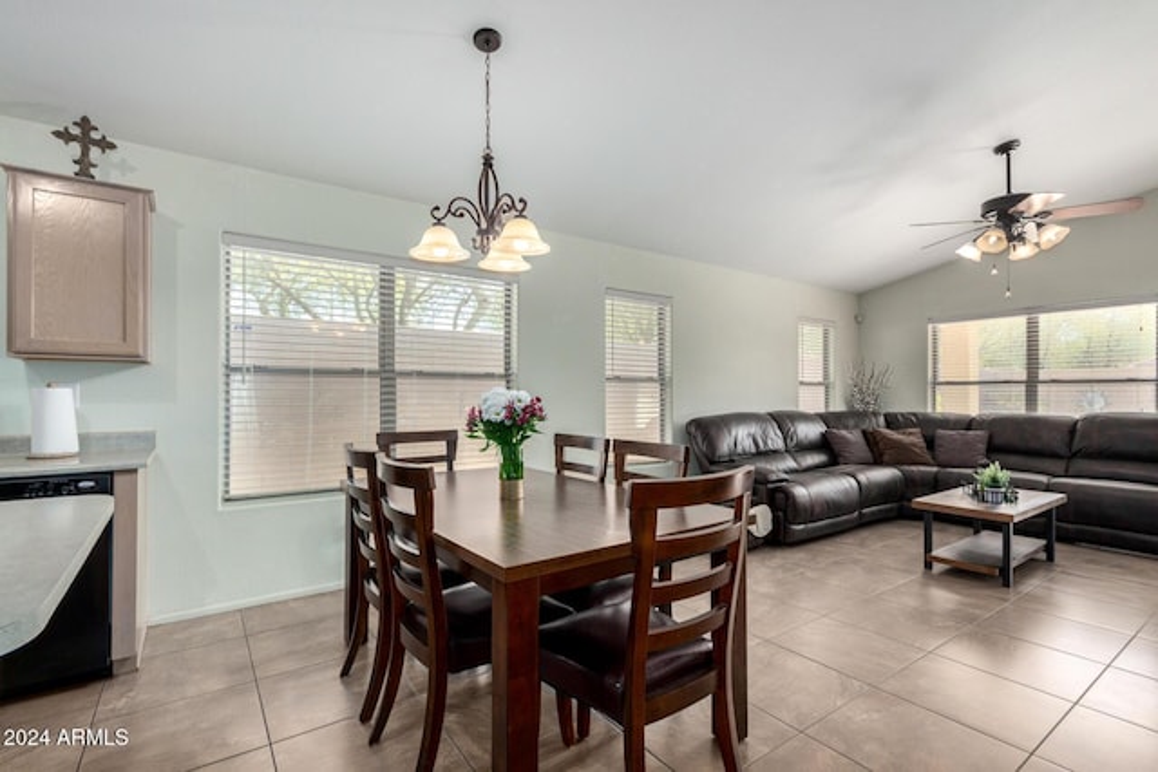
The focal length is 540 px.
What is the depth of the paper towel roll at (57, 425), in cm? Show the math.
Opposite edges: (54, 383), (54, 458)
Physical span ~ 34.1 cm
Span in pixels = 458 - 383 = 75 px
Depth = focal length * physical span / span in pixels = 540 * 34.1 / 75 = 245.5 cm
